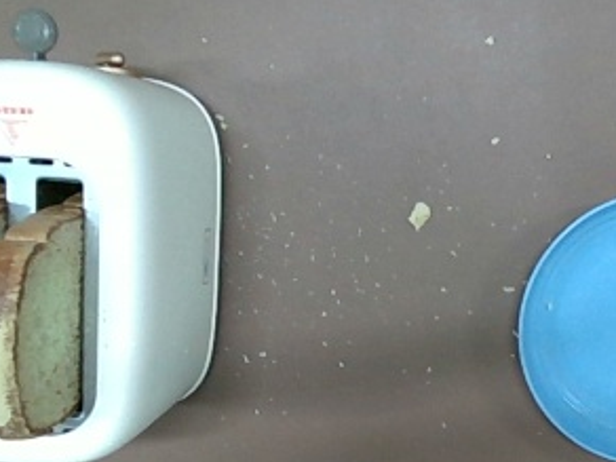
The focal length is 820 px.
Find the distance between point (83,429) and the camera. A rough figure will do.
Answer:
46 cm
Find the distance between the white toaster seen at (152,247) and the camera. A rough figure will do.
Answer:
47 cm
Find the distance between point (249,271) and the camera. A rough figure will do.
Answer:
61 cm
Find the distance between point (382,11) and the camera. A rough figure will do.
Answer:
58 cm
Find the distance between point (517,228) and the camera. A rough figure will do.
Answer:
57 cm
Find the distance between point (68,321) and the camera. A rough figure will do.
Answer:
44 cm
